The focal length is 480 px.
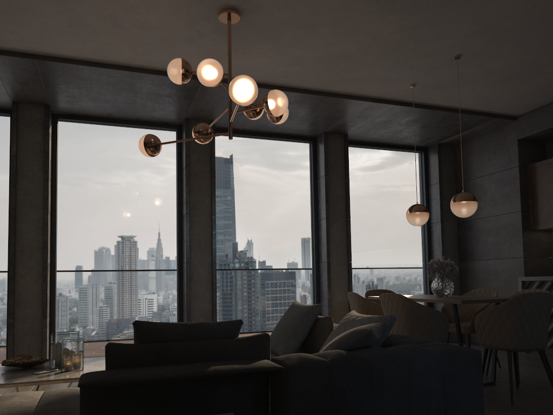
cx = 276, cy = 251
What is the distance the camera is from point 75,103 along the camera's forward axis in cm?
541

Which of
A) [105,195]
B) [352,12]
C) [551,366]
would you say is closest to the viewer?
[352,12]

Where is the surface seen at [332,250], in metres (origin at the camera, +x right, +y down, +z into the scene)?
(0.77, 0.00, 6.56)

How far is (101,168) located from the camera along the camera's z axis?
586 centimetres

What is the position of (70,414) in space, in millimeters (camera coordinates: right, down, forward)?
(-942, 747, 2181)

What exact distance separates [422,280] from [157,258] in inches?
157

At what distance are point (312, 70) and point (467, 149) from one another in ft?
11.2

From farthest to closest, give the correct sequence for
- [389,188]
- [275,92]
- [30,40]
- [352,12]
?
[389,188], [30,40], [352,12], [275,92]

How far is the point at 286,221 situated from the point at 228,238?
2.87 ft

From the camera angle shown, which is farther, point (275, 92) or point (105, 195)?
point (105, 195)

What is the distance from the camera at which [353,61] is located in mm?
4610

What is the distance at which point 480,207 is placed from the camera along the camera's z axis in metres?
6.87

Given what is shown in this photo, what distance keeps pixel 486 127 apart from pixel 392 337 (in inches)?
186

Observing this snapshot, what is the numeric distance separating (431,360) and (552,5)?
311 centimetres

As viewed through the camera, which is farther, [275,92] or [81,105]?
[81,105]

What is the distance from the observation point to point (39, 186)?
5.37 m

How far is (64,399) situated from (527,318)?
10.5 ft

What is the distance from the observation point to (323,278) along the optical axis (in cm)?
660

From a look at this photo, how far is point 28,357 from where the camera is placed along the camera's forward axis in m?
3.86

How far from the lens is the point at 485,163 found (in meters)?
6.78

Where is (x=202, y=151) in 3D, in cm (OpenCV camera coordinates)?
(-94, -126, 603)

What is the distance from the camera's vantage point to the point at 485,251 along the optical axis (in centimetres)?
678

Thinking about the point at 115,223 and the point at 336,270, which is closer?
the point at 115,223
